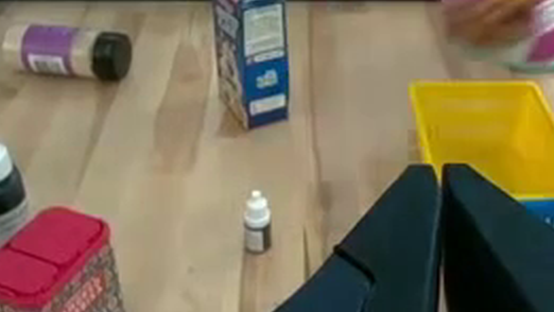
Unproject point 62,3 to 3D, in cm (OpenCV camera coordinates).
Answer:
(-24.8, -18.1, 84.2)

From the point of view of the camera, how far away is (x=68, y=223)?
0.422 meters

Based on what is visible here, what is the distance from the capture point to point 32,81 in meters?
0.702

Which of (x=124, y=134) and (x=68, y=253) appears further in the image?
(x=124, y=134)

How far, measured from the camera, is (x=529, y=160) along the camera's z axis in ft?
1.798

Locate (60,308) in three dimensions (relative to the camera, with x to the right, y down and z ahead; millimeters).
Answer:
(-113, 80, 400)

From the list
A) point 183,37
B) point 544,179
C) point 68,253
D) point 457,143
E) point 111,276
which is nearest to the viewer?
point 68,253

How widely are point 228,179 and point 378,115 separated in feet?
0.518

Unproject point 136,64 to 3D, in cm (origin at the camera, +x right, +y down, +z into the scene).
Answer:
(-13.9, -9.4, 72.5)

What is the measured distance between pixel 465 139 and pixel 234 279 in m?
0.237

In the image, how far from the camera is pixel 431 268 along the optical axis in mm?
72

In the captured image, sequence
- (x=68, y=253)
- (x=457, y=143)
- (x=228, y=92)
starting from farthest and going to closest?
(x=228, y=92) > (x=457, y=143) > (x=68, y=253)

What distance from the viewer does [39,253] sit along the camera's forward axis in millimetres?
404

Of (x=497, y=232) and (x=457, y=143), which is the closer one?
(x=497, y=232)

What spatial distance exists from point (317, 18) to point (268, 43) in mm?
234

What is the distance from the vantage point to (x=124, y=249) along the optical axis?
0.516m

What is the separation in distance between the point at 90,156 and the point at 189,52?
7.40 inches

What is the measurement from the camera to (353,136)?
61.2cm

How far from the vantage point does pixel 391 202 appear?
0.090m

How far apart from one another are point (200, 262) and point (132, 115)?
0.656 ft

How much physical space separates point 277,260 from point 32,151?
0.242m

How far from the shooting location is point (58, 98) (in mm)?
676

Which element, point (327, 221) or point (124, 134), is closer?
point (327, 221)
